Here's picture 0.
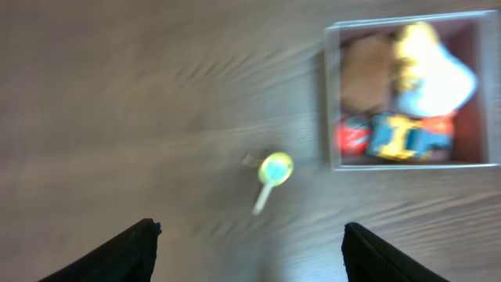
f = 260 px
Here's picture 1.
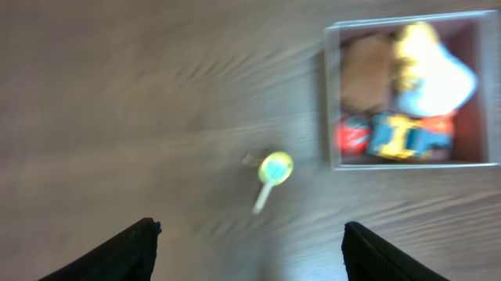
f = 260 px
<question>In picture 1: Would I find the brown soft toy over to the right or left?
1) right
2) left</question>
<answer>1</answer>
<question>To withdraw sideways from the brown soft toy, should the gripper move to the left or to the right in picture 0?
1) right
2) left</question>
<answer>2</answer>
